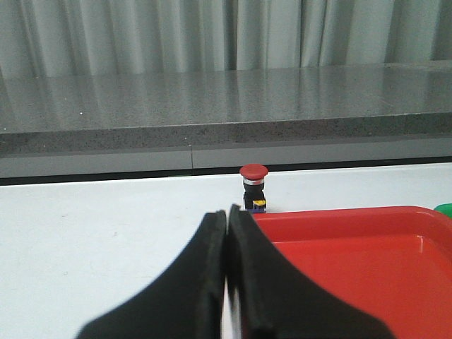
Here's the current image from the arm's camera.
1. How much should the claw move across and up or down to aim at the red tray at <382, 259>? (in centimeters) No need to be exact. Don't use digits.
eighteen centimetres to the right, eighteen centimetres down
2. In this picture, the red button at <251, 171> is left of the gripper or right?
right
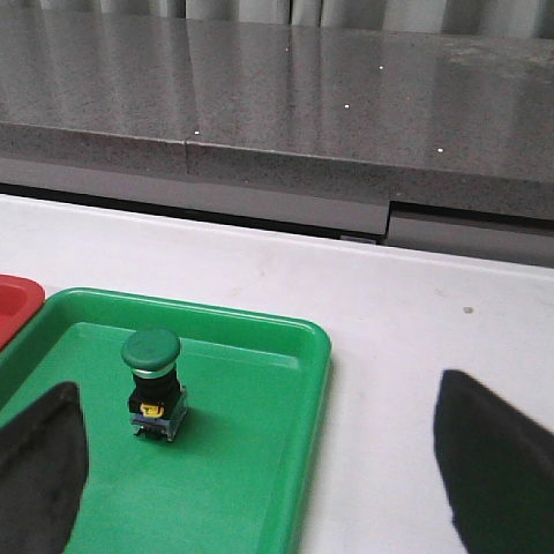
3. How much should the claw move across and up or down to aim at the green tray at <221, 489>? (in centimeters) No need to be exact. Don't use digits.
three centimetres to the left, twenty centimetres down
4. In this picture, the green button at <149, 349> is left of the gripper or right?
left
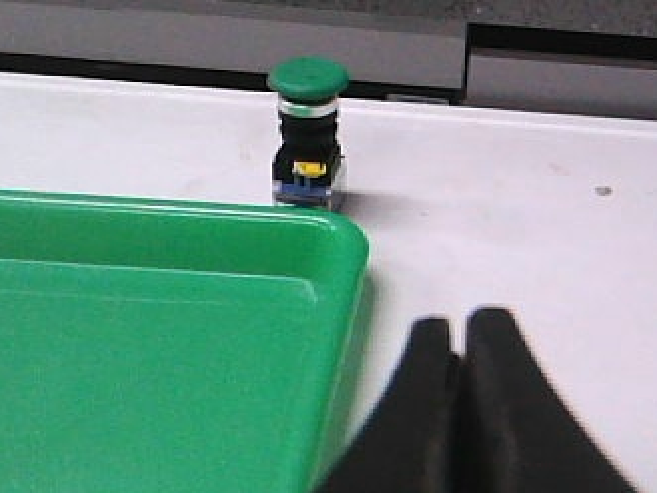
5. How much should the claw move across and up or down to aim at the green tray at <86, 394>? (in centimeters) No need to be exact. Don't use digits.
fourteen centimetres to the left, sixteen centimetres down
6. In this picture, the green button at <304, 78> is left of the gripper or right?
left
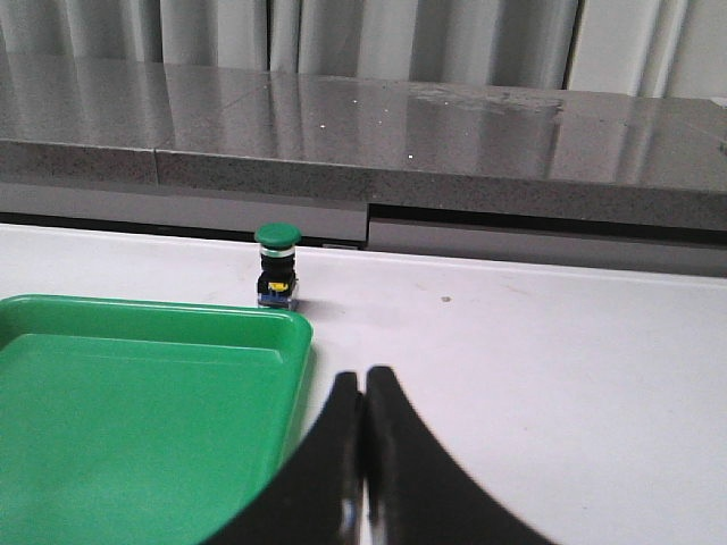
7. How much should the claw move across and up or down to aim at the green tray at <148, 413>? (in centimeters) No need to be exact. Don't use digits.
fourteen centimetres to the left, sixteen centimetres down
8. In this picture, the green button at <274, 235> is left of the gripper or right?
left
